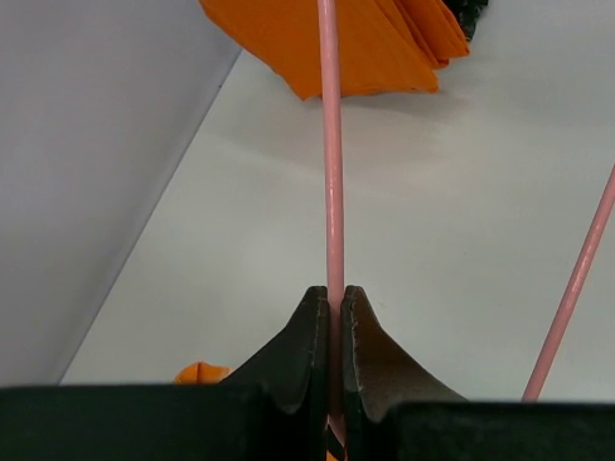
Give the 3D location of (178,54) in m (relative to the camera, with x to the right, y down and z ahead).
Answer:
(-0.194, -0.265, 0.753)

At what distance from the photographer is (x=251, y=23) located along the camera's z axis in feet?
1.79

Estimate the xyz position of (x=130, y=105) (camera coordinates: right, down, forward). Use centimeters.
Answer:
(-25.6, -18.1, 72.6)

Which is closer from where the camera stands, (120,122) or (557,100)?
(557,100)

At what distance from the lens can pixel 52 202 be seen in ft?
2.26

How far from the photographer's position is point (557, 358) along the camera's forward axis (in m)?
0.40

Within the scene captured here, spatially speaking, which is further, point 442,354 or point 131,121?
point 131,121

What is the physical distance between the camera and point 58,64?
2.121ft

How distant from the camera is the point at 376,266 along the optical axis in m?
0.52

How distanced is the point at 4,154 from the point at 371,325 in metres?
0.67

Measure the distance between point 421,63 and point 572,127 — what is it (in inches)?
6.33

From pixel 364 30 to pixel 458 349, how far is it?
30.3 centimetres

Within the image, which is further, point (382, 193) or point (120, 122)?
point (120, 122)

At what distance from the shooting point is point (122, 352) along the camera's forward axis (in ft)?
2.28

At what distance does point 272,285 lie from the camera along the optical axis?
1.938ft

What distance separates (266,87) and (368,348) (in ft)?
2.23

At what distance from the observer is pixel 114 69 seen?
2.283ft

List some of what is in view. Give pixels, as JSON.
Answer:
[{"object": "wire", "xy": [329, 124]}]
